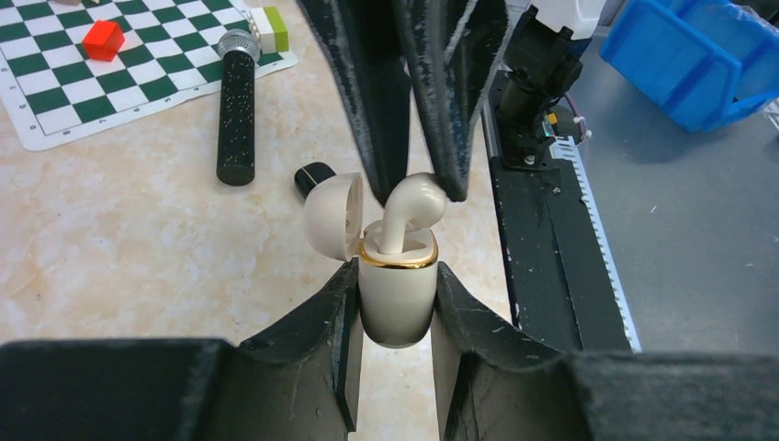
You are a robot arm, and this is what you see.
<question>camera to the cream earbud located at (414, 206) distance pls
In mm, please. Answer in JSON.</question>
<answer>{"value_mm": 105}</answer>
<question>At what distance from the camera does the red block located at (104, 40) appear? In mm, please. Answer in JSON.</question>
<answer>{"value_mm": 499}</answer>
<question>Need to know how long the red block located at (104, 40) is before moving on. In mm, please. Answer in JSON.</question>
<answer>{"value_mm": 55}</answer>
<question>Report the point-to-point distance between the blue bin located at (691, 48) and the cream earbud located at (414, 206). In mm, please. Answer in JSON.</question>
<answer>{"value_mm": 665}</answer>
<question>What distance separates the blue bin located at (691, 48) from the camera? In mm, please. Answer in JSON.</question>
<answer>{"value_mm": 562}</answer>
